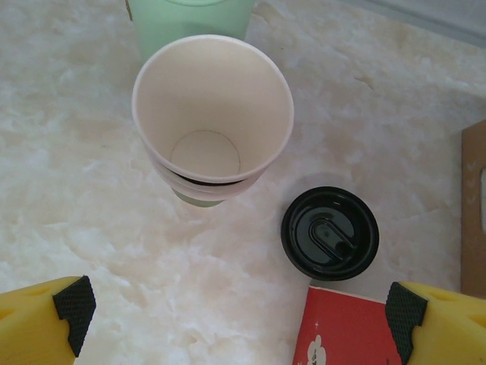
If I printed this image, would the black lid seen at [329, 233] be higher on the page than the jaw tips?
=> Yes
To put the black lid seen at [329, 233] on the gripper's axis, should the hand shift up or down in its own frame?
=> Down
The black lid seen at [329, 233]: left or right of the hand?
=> Right
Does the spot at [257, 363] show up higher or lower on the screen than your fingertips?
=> Lower
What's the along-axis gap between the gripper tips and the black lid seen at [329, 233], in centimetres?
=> 17.7 centimetres
